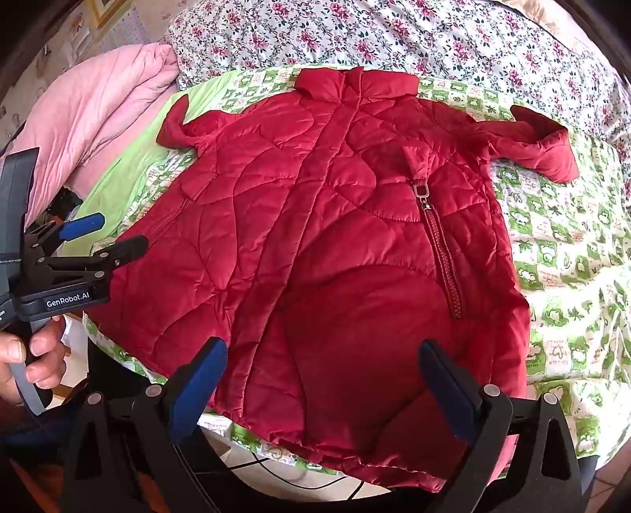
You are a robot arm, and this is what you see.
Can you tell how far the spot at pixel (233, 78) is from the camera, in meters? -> Roughly 0.511 m.
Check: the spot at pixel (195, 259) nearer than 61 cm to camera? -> Yes
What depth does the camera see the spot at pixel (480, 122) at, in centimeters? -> 25.1 cm from the camera.
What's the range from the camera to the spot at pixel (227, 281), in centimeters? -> It's 24.7 cm away.
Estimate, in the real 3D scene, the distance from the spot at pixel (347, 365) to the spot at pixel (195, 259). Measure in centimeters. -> My estimate is 20.8 cm.
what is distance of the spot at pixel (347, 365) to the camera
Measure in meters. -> Looks like 0.164 m.
